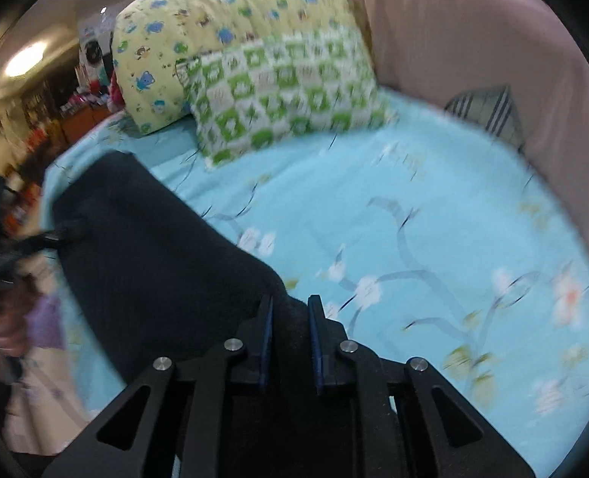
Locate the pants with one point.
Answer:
[148, 257]

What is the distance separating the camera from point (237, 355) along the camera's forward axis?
0.068m

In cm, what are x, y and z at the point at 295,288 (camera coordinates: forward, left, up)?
(19.1, -0.1, -4.1)

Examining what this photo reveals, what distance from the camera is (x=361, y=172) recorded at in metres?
0.273

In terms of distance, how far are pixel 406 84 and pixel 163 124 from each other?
491mm

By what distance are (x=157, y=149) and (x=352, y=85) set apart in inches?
13.79

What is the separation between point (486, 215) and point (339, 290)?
21.5 cm

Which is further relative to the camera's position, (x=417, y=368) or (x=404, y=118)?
(x=404, y=118)

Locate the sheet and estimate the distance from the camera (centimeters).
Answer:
(424, 219), 22.3 centimeters

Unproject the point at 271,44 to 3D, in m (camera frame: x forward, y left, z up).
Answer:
(0.284, 0.037, 0.323)

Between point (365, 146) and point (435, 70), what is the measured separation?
0.237 metres

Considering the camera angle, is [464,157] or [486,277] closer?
[486,277]

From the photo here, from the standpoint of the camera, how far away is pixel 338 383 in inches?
2.43

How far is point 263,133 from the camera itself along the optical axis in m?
0.323

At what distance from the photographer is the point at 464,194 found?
237mm

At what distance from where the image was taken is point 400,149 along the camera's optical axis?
29.9 centimetres

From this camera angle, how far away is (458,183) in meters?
0.247

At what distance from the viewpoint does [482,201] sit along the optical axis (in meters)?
0.227

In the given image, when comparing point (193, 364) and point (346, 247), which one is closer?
point (193, 364)
